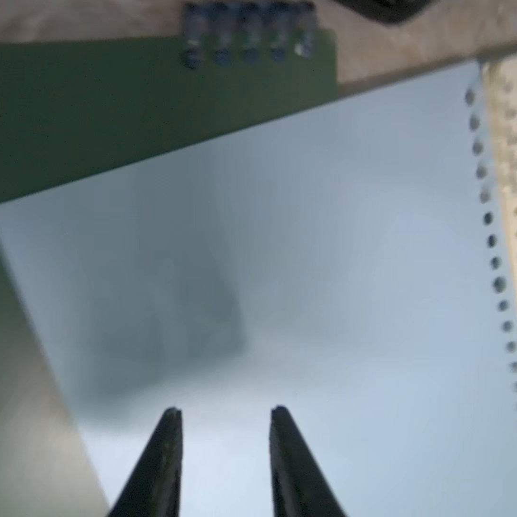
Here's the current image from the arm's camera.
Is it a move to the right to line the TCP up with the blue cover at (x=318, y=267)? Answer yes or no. Yes
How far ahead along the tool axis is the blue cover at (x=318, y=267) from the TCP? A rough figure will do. I'd say 4 cm.
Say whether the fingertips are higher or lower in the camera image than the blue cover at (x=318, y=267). In the camera image, the fingertips appear lower than the blue cover at (x=318, y=267).
